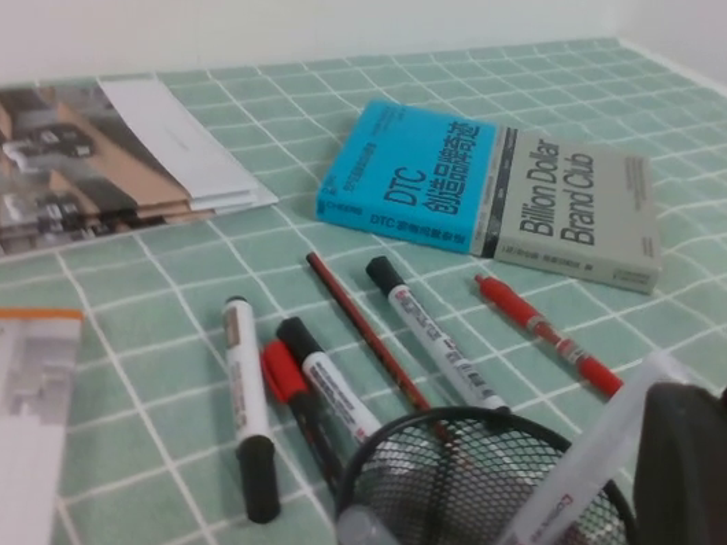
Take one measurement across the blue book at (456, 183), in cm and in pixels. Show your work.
True span ≈ 21.1 cm
Edge pixels: (337, 158), (656, 226)
Apparent span = √((656 − 337)² + (226 − 158)²) = 326 px
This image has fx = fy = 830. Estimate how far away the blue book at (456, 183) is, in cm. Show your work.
Distance from the camera = focal length × true span ÷ apparent span = 830 × 21.1 ÷ 326 = 53.7 cm
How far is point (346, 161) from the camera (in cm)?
54.8
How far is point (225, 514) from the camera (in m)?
0.334
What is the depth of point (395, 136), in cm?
58.7
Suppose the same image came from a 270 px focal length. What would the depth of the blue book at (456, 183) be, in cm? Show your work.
Distance from the camera = focal length × true span ÷ apparent span = 270 × 21.1 ÷ 326 = 17.5 cm
